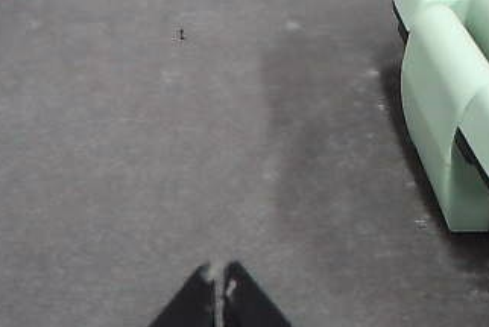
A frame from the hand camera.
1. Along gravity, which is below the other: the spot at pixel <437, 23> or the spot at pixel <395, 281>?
The spot at pixel <395, 281> is lower.
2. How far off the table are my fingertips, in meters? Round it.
I'd estimate 0.11 meters.
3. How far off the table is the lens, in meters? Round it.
The camera is at 0.21 meters.
